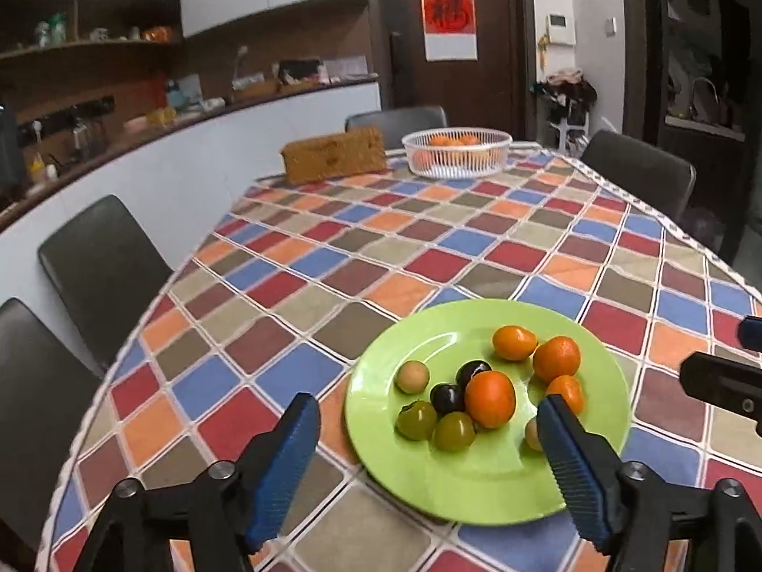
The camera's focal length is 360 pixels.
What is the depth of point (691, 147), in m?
1.618
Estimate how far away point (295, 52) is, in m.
1.581
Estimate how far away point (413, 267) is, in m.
0.454
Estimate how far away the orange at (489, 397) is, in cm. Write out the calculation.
True size ~ 4.0 cm
Edge pixels: (487, 371), (493, 428)
Size in pixels = sqrt((493 - 487)**2 + (428 - 371)**2) = 57 px
Depth = focal length * true size / size in pixels = 360 * 4.0 / 57 = 25.3 cm
